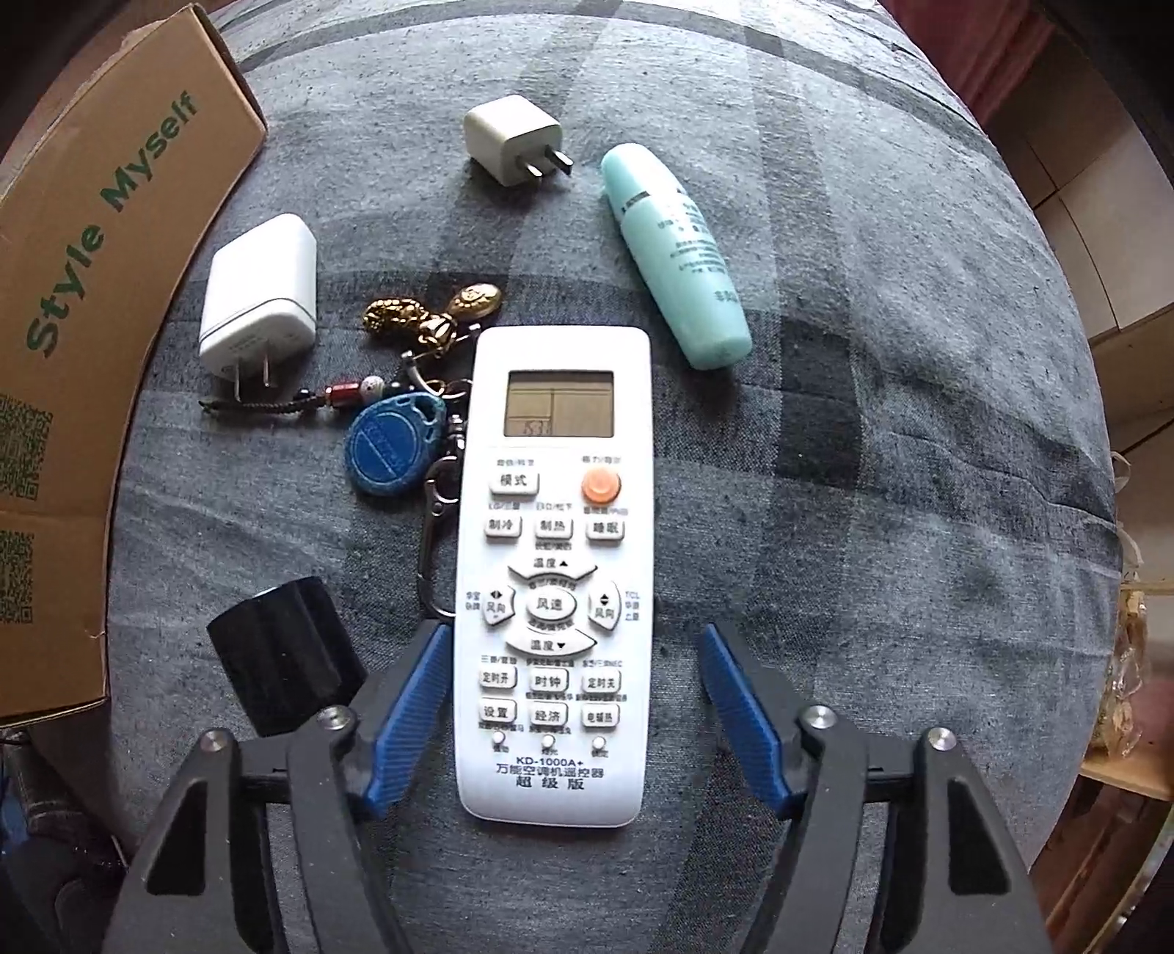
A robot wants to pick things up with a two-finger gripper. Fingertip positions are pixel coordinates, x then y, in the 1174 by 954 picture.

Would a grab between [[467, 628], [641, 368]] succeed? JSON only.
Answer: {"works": false, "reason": "too_narrow"}

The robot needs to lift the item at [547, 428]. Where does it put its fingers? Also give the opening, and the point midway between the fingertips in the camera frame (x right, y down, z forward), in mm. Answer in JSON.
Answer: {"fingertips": [[420, 569], [688, 579]], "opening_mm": 68, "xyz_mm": [-6, 17, 110]}

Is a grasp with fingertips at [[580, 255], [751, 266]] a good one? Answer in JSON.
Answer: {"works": true}

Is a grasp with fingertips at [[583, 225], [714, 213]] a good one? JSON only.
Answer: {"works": true}

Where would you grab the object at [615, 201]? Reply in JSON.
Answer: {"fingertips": [[596, 258], [729, 238]]}

